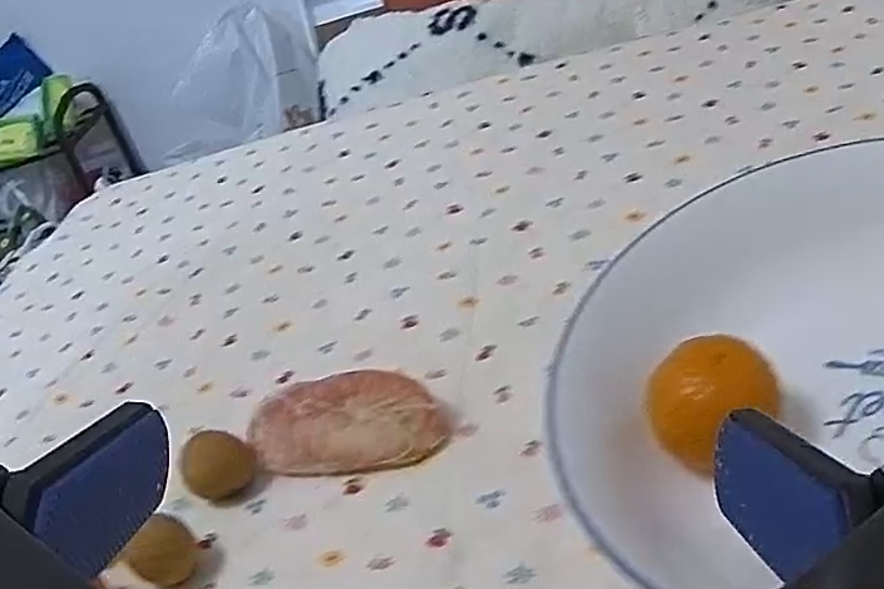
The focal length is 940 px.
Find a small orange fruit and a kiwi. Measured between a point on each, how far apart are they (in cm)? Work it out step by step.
Small orange fruit: pixel (706, 380), depth ~ 24.6 cm
Kiwi: pixel (218, 464), depth ~ 31.8 cm
Gap across the image ~ 15.8 cm
Depth gap = 31.8 - 24.6 = 7.2 cm
Distance = sqrt(gap across the image**2 + depth gap**2) = sqrt(15.8**2 + 7.2**2) = 17.4 cm
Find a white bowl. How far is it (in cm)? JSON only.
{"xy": [852, 261], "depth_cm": 30.1}
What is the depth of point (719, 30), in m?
0.53
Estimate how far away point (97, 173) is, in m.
1.94
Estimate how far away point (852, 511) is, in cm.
9.0
